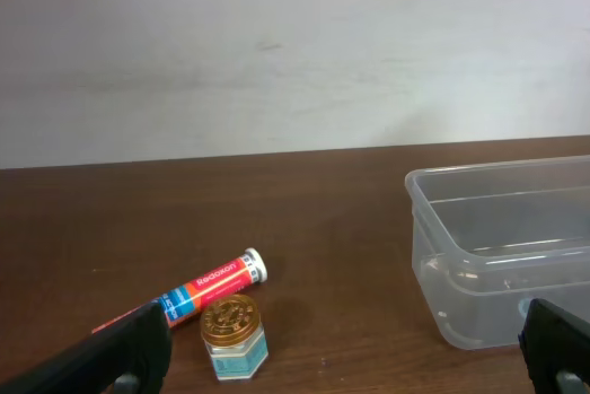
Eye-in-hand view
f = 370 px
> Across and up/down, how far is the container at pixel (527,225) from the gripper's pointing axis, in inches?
7.2 right; 4.9 down
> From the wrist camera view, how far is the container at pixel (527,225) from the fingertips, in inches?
13.2
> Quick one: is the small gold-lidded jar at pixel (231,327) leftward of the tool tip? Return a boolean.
True
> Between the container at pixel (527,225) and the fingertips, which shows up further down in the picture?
The fingertips
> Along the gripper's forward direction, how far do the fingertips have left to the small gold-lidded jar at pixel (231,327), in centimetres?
11.7
